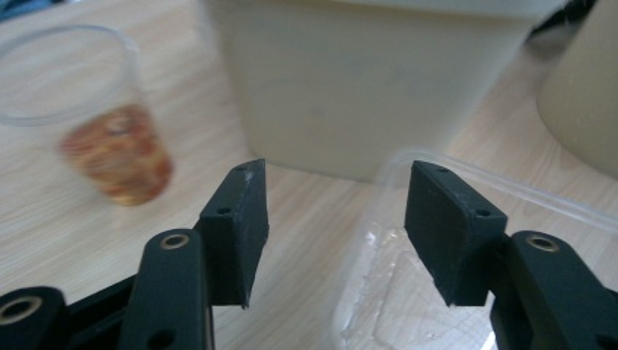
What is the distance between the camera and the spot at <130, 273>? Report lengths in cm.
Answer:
18.9 centimeters
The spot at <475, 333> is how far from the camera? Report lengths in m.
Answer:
0.175 meters
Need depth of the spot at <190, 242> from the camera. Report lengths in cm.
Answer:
7.0 centimeters
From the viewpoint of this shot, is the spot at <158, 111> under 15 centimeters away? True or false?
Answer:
false
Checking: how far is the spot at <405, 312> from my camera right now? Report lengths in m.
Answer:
0.181 meters
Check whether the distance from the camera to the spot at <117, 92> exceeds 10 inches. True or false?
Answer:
false
